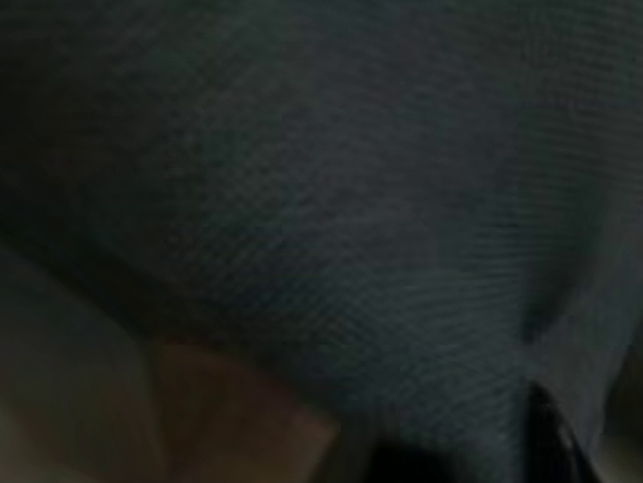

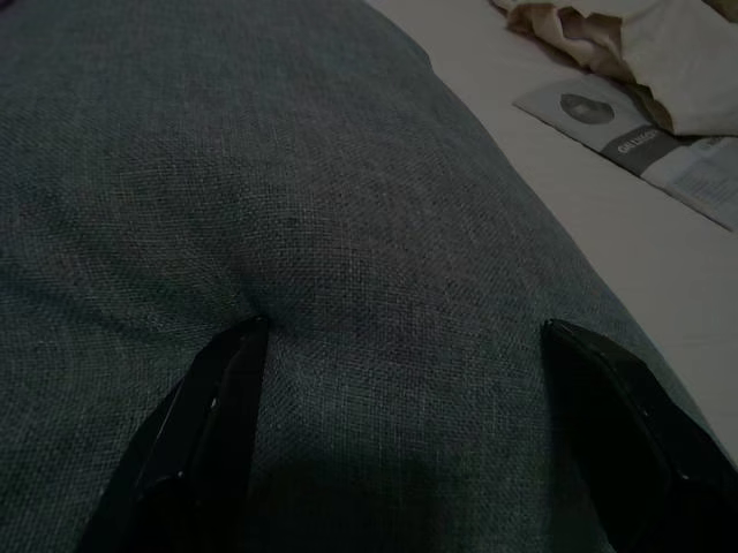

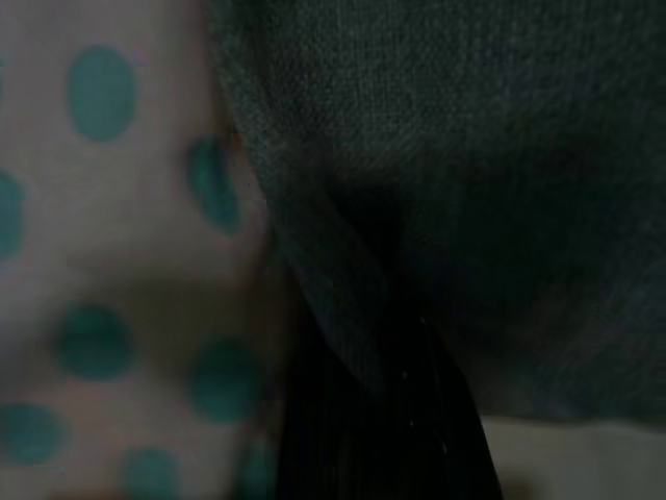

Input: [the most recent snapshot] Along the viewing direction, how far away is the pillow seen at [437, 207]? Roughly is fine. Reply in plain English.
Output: Judging by eye, the pillow seen at [437, 207] is 7 centimetres from the camera.
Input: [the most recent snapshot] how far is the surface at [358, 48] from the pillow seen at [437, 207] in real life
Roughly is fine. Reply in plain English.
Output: The estimated distance from the surface at [358, 48] to the pillow seen at [437, 207] is 3 centimetres.
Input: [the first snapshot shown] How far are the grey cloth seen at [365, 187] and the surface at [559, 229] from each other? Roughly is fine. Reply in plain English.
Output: As the crow flies, the grey cloth seen at [365, 187] to the surface at [559, 229] is 3 centimetres.
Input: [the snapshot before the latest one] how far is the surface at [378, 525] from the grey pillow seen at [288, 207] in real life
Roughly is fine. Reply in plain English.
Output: The grey pillow seen at [288, 207] and the surface at [378, 525] are 7 centimetres apart.
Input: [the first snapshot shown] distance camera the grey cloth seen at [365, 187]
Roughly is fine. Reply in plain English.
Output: The grey cloth seen at [365, 187] sits 7 centimetres from the camera.
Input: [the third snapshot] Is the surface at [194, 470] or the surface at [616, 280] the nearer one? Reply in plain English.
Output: In the depth comparison of the surface at [194, 470] and the surface at [616, 280], the closer one is the surface at [616, 280].
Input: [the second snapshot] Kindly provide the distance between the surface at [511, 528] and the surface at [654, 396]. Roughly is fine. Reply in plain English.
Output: The segment joining the surface at [511, 528] and the surface at [654, 396] has a length of 4 centimetres.
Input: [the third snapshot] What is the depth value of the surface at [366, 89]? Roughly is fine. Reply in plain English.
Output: From where the picture was taken, the surface at [366, 89] is about 6 centimetres away.
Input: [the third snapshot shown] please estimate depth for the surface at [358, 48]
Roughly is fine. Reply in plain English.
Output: Along the camera's viewing axis, the surface at [358, 48] is 6 centimetres out.
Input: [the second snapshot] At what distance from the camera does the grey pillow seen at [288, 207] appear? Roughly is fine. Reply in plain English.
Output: The distance from the camera to the grey pillow seen at [288, 207] is 10 centimetres.
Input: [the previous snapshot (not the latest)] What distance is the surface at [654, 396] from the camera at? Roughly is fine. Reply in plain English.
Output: The scene depth at the surface at [654, 396] is 8 centimetres.
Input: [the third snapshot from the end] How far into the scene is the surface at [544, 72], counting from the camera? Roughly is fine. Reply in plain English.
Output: The distance between the lens and the surface at [544, 72] is 8 centimetres.
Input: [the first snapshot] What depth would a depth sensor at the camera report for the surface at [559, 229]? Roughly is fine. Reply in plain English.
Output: In camera coordinates, the surface at [559, 229] has a depth of 8 centimetres.
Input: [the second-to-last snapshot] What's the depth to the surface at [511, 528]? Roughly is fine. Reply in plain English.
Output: The surface at [511, 528] appears at a camera distance of 9 centimetres.
